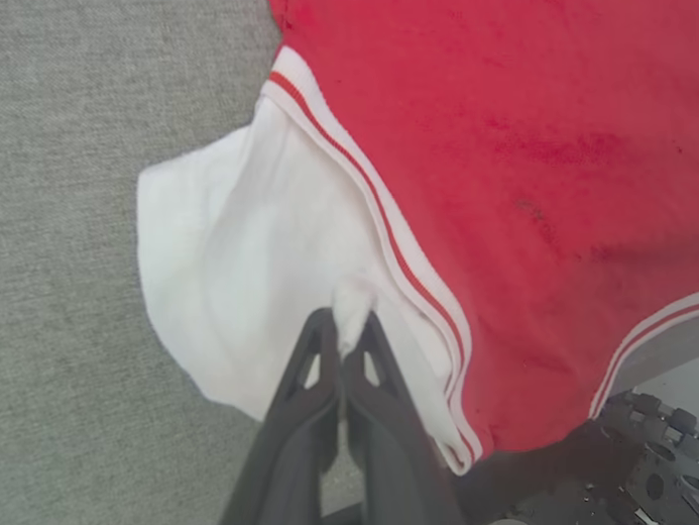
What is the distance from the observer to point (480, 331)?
0.611 feet

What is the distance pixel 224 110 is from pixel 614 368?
19.6cm

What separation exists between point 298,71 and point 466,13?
73mm

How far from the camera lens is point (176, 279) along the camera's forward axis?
151 mm

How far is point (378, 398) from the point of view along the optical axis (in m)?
0.08

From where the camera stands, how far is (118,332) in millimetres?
153

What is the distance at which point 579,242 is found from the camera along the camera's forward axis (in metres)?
0.20

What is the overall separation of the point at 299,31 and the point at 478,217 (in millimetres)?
90

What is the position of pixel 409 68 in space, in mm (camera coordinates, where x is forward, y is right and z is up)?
(181, 21, 70)

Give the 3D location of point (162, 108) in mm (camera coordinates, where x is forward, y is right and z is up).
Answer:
(159, -59, 48)

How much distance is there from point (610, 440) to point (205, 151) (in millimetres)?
518

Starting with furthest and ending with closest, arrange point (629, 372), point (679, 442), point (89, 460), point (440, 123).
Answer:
point (679, 442) > point (629, 372) > point (440, 123) > point (89, 460)

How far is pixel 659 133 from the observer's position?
0.22 m

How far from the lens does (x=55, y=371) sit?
147 millimetres

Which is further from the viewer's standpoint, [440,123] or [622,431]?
[622,431]

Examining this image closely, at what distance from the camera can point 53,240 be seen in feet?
0.48

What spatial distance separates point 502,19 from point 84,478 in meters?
0.22

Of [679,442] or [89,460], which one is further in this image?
[679,442]

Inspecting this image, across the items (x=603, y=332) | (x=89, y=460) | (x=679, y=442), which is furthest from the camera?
(x=679, y=442)

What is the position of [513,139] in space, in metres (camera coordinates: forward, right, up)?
(0.194, 0.064, 0.048)

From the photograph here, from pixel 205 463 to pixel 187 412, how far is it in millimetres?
19

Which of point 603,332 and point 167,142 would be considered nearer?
point 167,142

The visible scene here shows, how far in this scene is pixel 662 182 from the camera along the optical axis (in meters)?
0.22
